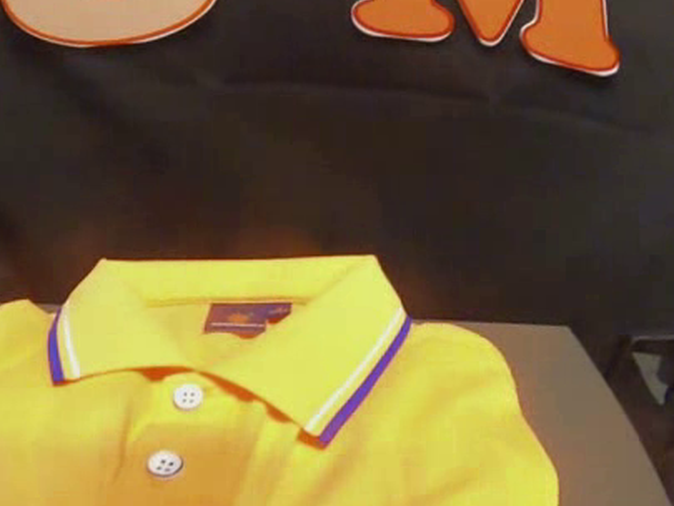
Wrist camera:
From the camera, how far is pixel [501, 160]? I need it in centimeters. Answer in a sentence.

Pixel [501, 160] sits about 68.5 cm away.

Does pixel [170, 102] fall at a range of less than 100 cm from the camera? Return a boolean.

True

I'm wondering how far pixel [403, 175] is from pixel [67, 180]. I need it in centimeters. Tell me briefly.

Somewhere around 42.9 cm.

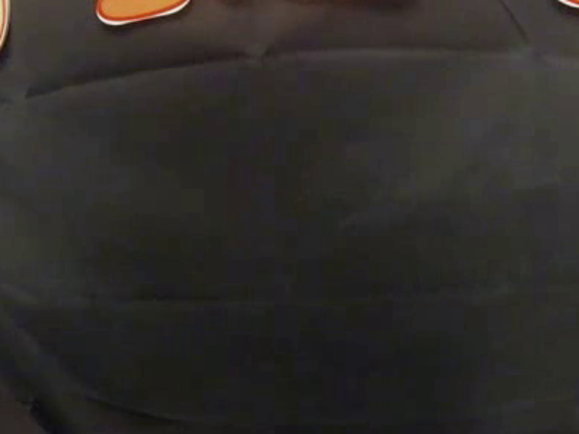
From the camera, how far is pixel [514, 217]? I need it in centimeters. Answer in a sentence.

Pixel [514, 217] sits about 59.4 cm away.

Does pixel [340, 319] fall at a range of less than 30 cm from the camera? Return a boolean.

False

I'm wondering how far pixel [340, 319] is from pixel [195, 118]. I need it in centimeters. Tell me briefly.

Somewhere around 38.8 cm.

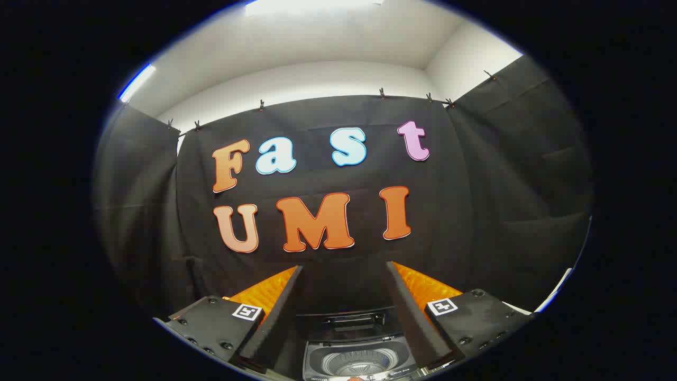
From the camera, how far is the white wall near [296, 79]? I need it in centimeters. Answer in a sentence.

The white wall near [296, 79] sits about 102.1 cm away.

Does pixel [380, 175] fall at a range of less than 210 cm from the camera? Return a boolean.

True

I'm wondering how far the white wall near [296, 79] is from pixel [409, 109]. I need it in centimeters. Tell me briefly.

Somewhere around 91.8 cm.

